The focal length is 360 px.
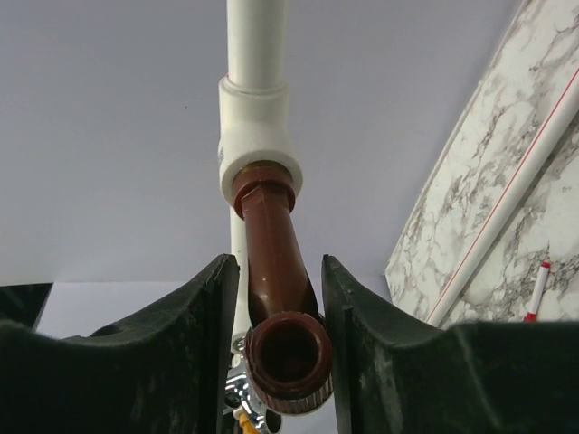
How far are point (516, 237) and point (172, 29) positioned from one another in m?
0.575

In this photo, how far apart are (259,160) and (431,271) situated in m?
0.690

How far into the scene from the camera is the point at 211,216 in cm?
79.4

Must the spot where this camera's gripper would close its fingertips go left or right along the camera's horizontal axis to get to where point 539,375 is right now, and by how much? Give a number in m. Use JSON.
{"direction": "right", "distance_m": 0.028}

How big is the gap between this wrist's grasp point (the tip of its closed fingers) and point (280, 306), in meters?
0.044

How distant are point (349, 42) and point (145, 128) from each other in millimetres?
368

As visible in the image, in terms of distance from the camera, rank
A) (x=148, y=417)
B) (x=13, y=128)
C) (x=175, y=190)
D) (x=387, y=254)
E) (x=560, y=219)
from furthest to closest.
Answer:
(x=387, y=254)
(x=175, y=190)
(x=13, y=128)
(x=560, y=219)
(x=148, y=417)

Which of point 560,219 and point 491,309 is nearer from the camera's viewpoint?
point 560,219

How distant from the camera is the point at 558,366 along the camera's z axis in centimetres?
3.1

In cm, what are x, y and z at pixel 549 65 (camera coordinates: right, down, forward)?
(33.2, -19.9, 45.3)

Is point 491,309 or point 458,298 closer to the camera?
point 491,309

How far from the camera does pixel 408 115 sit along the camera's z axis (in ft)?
2.139

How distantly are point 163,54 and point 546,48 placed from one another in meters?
0.528

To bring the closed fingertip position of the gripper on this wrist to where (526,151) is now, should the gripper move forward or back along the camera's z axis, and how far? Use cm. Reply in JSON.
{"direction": "forward", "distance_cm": 33.9}

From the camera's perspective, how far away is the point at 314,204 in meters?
0.826

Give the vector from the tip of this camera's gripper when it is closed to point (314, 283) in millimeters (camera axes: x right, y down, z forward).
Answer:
(72, 174, 925)

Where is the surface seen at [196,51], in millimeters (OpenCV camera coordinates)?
(-142, -250, 523)

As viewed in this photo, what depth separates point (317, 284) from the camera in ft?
3.529

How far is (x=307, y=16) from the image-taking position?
0.509m

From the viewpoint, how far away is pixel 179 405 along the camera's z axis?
72 mm

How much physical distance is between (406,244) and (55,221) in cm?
80.8

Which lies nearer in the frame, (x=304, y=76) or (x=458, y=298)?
(x=304, y=76)

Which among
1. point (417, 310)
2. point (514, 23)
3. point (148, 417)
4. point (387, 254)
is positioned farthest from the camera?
point (387, 254)

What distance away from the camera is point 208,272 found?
12.1 cm

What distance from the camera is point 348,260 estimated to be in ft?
3.314

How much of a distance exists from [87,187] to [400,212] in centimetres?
69.0

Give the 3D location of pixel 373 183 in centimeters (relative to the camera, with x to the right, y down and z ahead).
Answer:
(17.8, -8.0, 78.1)
